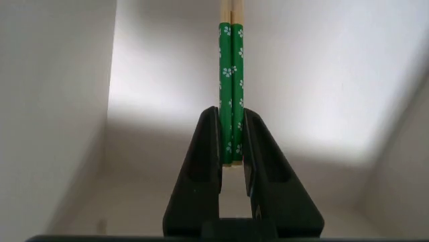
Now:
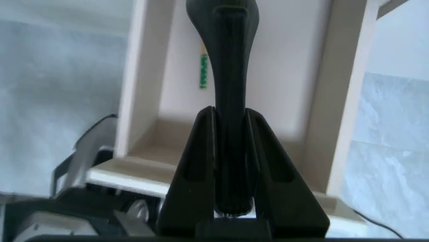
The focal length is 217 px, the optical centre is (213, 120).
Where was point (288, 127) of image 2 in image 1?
[350, 143]
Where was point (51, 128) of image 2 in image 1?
out of view
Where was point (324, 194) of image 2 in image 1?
out of view
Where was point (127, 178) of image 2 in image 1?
out of view
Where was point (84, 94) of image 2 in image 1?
out of view
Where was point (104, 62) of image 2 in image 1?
out of view
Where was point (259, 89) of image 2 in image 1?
[318, 73]
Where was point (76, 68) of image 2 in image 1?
out of view
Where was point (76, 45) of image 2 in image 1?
out of view
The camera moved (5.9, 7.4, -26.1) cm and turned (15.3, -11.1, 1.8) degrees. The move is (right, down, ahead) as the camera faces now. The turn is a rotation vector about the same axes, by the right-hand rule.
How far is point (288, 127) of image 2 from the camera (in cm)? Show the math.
Same point in image 1: (350, 143)
Lens distortion: small
Without the rotation = (350, 143) rotated by (-15.3, 11.1, -1.8) degrees = (434, 208)
Disparity in x = 434 - 288 = 146 px
Pixels from centre = 434 - 213 = 221 px
Depth = (focal length * move right - pixels from centre * move ahead) / disparity = (217 * 5.9 - 221 * (-26.1)) / 146 = (1280.3 - (-5768.1)) / 146 = 7048.4 / 146 = 48.3 cm
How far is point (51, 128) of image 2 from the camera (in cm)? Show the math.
Same point in image 1: out of view, so can't triangulate
Depth by eye ≈ 92.4 cm
